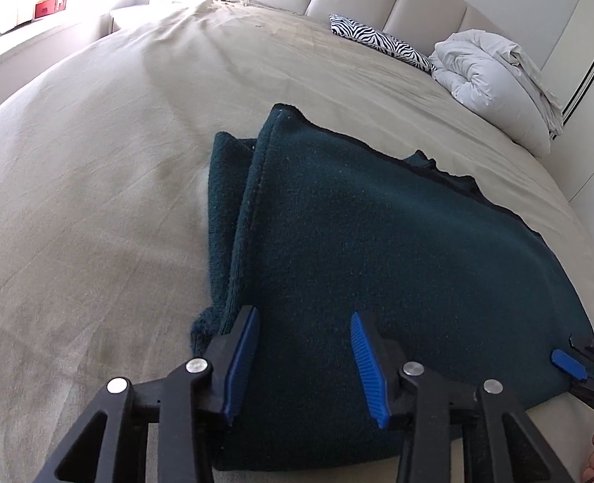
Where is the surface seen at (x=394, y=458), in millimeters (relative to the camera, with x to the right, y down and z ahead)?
(49, 110, 105)

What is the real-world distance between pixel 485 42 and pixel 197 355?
156.0 cm

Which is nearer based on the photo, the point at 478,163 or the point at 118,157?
the point at 118,157

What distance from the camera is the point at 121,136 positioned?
0.594 ft

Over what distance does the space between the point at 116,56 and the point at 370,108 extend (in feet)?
1.306

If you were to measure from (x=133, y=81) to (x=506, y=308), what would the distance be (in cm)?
43.7

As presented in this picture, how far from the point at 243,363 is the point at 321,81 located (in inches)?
17.35

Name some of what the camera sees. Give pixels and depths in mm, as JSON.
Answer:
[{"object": "beige bed", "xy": [77, 183], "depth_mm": 142}, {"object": "dark teal garment", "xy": [386, 237], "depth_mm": 178}]

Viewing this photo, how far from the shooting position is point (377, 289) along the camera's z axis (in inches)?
5.98

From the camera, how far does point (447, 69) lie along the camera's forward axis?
109.4 cm

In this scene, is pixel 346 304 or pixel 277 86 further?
pixel 277 86

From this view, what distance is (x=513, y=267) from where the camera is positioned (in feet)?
0.758

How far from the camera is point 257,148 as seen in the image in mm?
195

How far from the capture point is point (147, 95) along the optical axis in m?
0.227

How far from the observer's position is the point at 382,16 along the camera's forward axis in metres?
1.220

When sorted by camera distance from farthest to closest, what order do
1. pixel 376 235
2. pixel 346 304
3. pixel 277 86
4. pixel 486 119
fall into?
pixel 486 119 > pixel 277 86 > pixel 376 235 > pixel 346 304

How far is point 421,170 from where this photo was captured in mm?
273

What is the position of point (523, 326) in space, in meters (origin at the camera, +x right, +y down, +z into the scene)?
(0.202, 0.075, 0.182)
